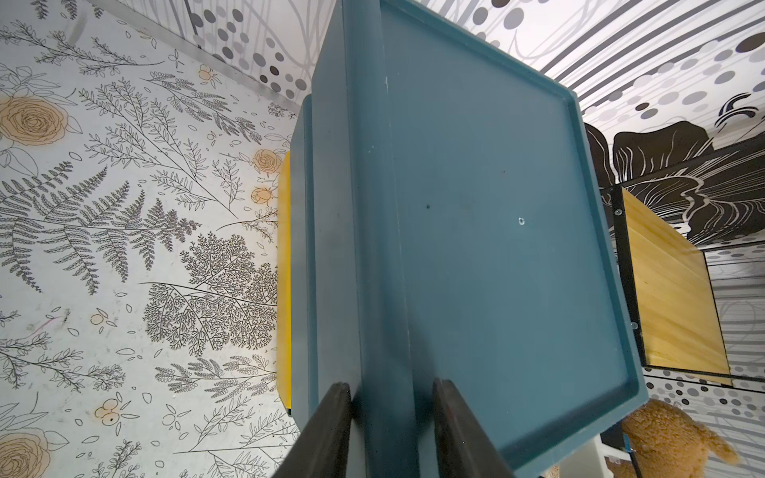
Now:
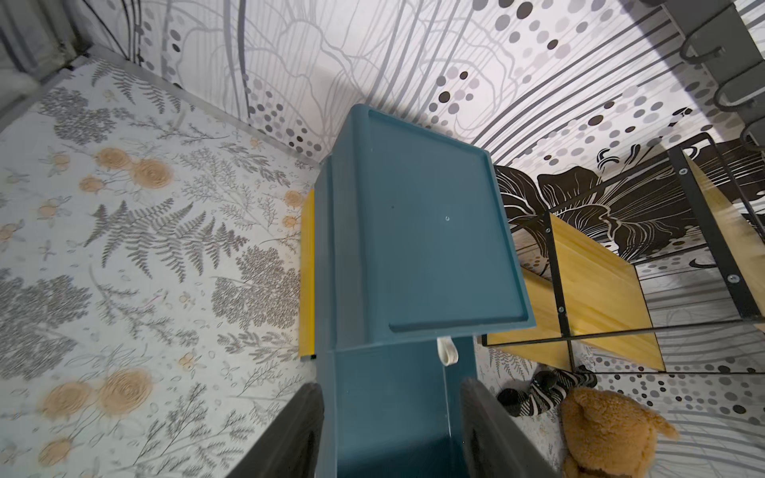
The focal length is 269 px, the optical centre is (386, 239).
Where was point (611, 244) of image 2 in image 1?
[682, 226]
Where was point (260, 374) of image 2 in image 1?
[223, 416]
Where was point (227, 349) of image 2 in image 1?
[171, 386]
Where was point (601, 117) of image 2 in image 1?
[761, 39]
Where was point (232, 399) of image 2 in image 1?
[181, 457]
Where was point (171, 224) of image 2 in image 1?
[70, 204]
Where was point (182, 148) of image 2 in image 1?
[84, 79]
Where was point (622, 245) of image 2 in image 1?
[697, 227]
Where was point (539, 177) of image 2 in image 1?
[618, 136]
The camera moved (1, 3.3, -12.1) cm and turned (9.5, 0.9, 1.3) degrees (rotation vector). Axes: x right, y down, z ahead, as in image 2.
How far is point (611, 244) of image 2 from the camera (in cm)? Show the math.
Match in image 1: (682, 226)
Lens distortion: small
With the camera's turn undone = (682, 226) rotated by (-9.5, -0.9, -1.3) degrees = (674, 264)
Parallax in x = 674 − 611 = 63 px
Pixels from centre = 674 − 386 = 288 px
Depth = (focal length × move right − pixels from centre × move ahead) / parallax = (269 × 1 − 288 × (-12.1)) / 63 = (269 − (-3484.8)) / 63 = 3753.8 / 63 = 59.6 cm
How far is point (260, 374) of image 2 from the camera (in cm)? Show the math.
Match in image 1: (223, 416)
Lens distortion: small, but non-square pixels can throw off triangulation
Depth ≈ 33.0 cm
